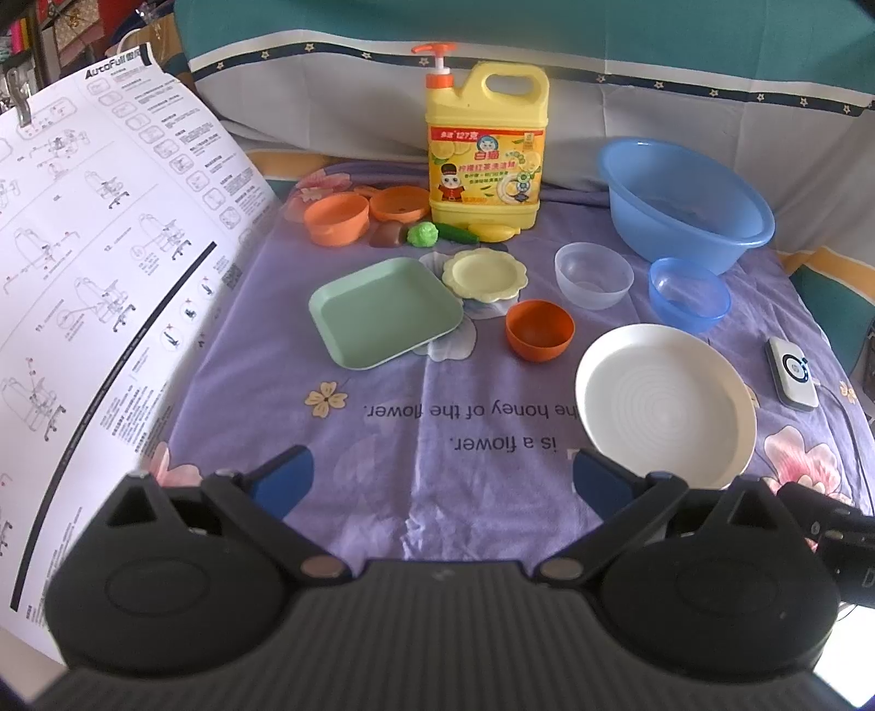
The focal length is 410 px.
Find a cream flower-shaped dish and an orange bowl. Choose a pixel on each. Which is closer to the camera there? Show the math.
Cream flower-shaped dish: at (487, 275), depth ≈ 47.0 cm
Orange bowl: at (539, 329), depth ≈ 39.2 cm
Depths: 39.2 < 47.0
Closer: orange bowl
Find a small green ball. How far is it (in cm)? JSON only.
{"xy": [420, 235], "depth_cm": 50.0}
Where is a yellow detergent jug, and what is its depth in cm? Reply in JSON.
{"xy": [484, 134], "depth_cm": 43.5}
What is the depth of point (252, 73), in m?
0.510
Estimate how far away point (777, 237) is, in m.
0.541
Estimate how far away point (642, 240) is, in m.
0.464
